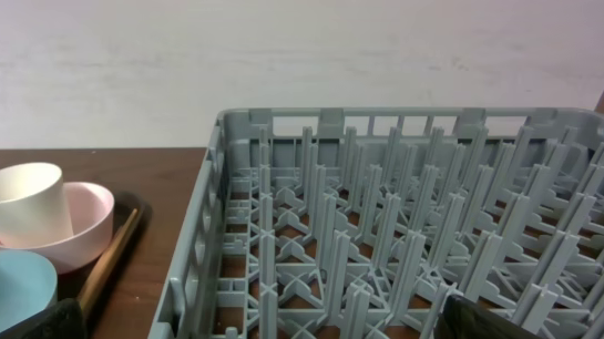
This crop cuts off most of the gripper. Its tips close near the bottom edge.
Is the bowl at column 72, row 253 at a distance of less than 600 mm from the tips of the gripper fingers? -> yep
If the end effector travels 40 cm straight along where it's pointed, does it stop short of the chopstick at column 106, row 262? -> nope
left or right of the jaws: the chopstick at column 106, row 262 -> left
